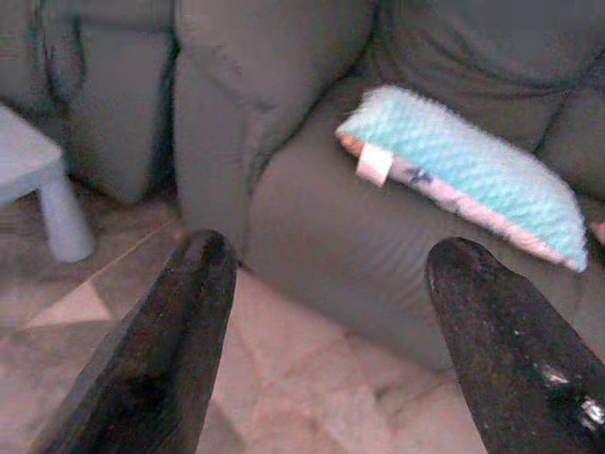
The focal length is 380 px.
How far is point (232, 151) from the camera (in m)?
0.598
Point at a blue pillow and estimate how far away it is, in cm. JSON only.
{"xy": [463, 176], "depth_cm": 55.3}
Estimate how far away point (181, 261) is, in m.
0.080
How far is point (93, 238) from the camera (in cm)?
81.0
